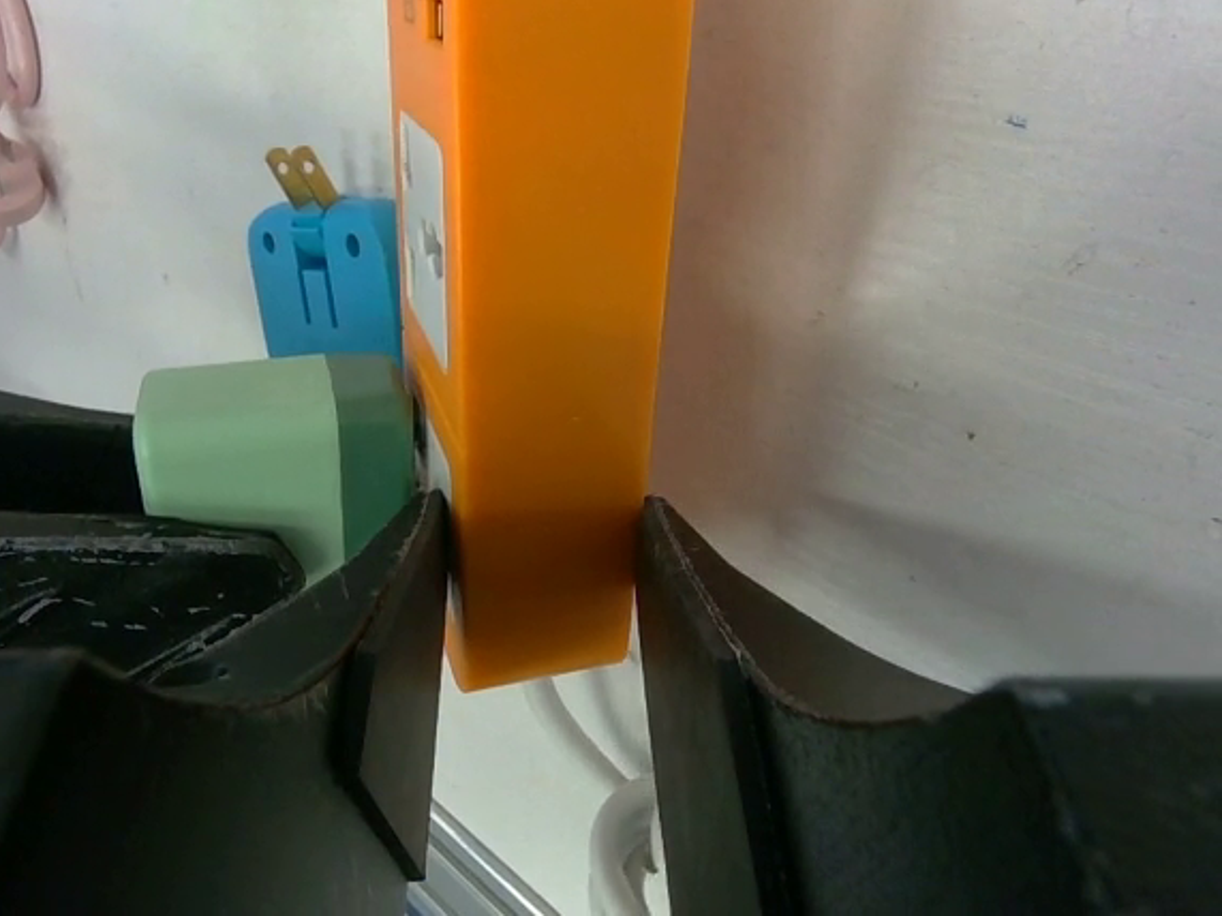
- From this photo, how wide is the green plug (mm)? Format: JSON
- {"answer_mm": 43}
- From where this photo was taken, how far away is the green plug (mm)? Format: JSON
- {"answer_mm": 137}
- Let me know the depth of the orange power strip. (Unit: mm) Format: JSON
- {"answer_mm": 97}
